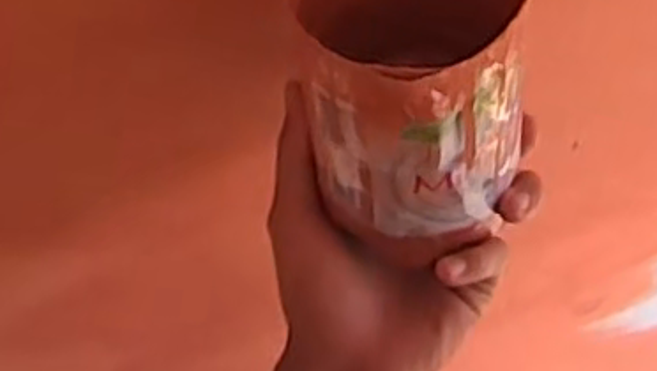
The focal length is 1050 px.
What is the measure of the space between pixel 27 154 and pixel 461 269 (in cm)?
21.5

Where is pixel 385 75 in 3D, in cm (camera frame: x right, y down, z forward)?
(1.8, -3.4, 32.8)

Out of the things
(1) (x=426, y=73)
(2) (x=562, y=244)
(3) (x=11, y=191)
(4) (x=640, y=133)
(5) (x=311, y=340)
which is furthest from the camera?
(2) (x=562, y=244)

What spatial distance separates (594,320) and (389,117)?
0.540 metres

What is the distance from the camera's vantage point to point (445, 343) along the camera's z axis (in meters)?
0.445

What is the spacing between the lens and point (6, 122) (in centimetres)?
47.4

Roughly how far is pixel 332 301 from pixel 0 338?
264 mm

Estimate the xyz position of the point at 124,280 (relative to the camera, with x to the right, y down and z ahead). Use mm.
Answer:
(-113, 52, 601)

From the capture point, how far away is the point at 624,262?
0.770 m

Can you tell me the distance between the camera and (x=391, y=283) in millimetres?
439

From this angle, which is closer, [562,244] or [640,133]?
[640,133]

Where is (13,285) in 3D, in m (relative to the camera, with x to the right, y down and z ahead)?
(-0.168, 0.053, 0.584)

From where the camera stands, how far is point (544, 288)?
77.6 cm

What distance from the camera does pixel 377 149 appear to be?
1.205 feet

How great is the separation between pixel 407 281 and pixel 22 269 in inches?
9.32

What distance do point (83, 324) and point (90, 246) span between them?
0.254 feet

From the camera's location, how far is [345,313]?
1.449ft

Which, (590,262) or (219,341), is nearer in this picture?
(219,341)

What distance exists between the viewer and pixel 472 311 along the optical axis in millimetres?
446

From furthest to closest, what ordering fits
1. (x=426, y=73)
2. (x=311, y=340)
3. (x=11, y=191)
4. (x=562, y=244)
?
(x=562, y=244)
(x=11, y=191)
(x=311, y=340)
(x=426, y=73)

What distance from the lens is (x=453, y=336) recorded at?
1.460 ft

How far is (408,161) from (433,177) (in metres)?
0.012

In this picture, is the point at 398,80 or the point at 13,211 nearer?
the point at 398,80
